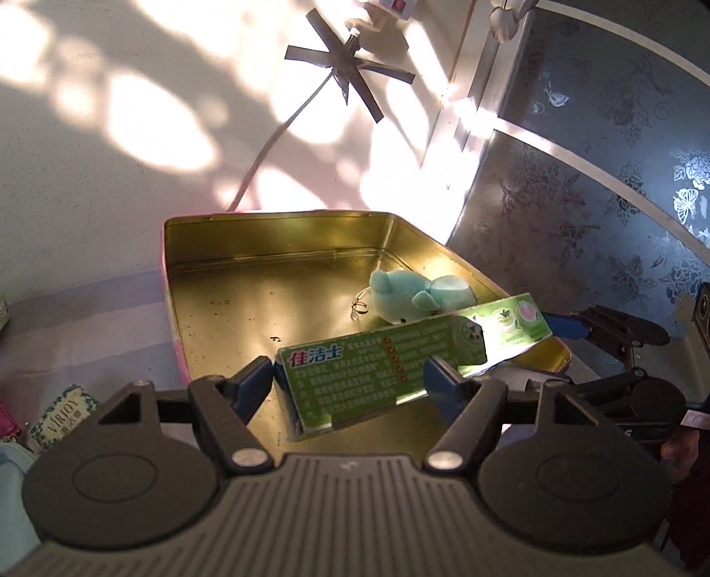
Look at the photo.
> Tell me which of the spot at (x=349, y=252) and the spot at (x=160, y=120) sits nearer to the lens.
spot at (x=160, y=120)
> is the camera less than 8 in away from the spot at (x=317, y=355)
yes
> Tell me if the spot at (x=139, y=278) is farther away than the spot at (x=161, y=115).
yes
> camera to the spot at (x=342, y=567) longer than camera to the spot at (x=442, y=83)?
no
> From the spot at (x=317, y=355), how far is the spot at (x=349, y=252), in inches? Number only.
11.5
